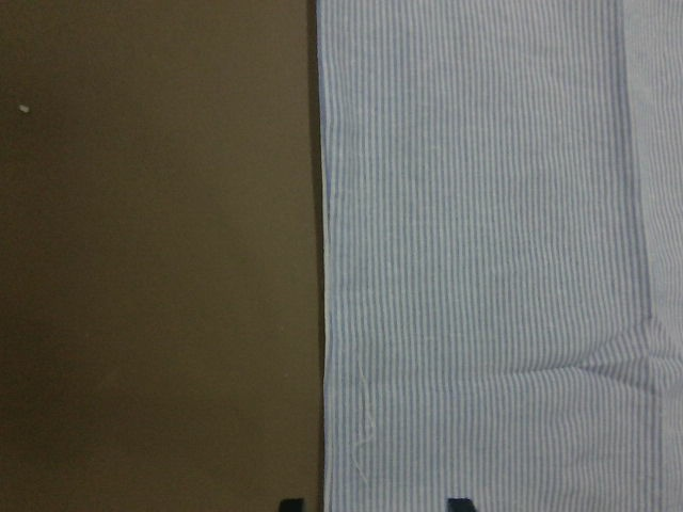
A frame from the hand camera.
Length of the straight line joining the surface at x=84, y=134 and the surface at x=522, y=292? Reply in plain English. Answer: ~0.168 metres
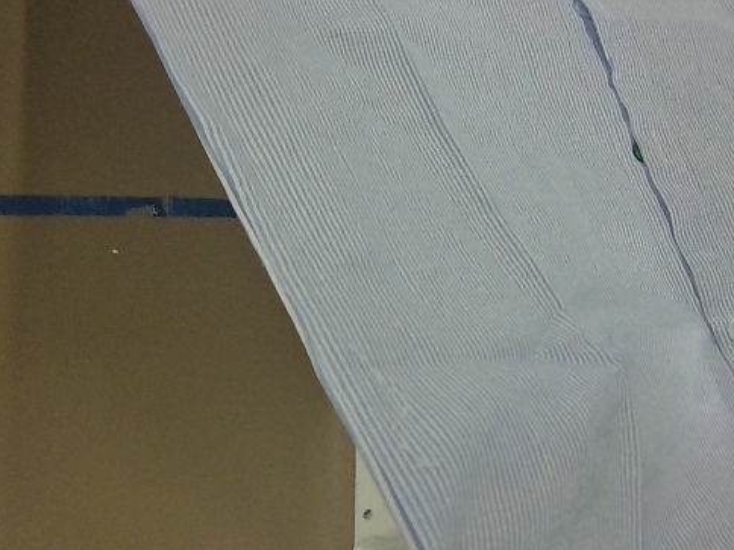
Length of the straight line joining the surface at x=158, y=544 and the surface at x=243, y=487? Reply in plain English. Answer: ~0.049 metres
